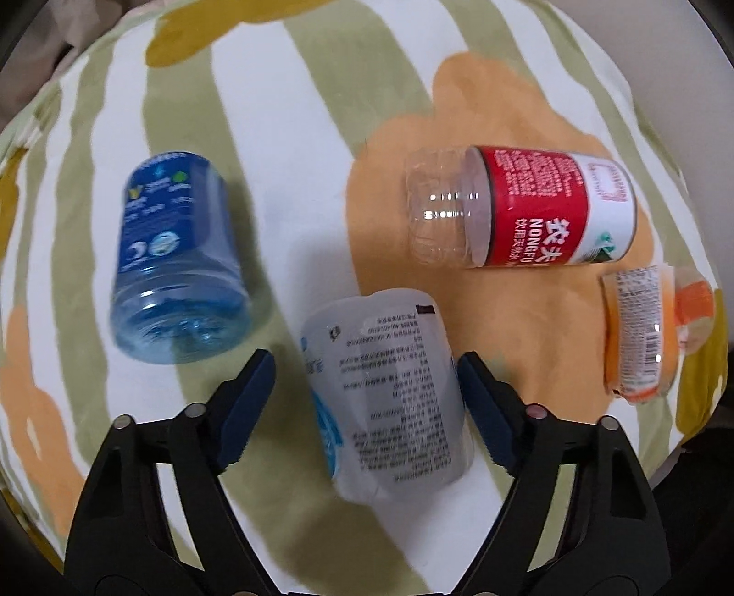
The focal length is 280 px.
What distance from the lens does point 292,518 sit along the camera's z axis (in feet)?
0.370

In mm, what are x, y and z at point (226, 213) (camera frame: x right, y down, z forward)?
(-67, -34, 120)

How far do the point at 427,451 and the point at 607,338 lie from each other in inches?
5.88

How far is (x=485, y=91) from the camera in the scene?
0.167m

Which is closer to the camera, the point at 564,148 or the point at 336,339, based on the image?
the point at 336,339

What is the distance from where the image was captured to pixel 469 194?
111 mm

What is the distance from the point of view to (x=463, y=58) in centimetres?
16.4

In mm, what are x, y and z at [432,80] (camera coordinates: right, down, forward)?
(47, -148, 163)

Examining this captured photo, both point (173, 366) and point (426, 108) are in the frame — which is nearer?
point (173, 366)

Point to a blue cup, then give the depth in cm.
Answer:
(174, 266), 8.4 cm

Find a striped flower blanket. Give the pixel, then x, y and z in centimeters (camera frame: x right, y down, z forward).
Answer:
[321,115], at (-2.9, -10.6, 15.5)

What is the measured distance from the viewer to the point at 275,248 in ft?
0.468

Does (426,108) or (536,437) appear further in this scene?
(426,108)

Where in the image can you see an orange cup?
(642, 330)

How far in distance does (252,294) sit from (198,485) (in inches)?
3.98

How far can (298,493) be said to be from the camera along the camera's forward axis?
0.384 feet

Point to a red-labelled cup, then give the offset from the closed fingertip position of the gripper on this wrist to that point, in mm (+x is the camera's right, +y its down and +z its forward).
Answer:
[523,206], offset (67, -68, -26)

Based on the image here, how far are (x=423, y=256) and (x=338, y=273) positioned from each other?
44mm

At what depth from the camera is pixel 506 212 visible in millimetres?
106

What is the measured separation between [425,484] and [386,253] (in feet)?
0.363

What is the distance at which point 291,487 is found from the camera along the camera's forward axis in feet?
0.386

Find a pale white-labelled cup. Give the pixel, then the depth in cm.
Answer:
(394, 394), 8.6 cm
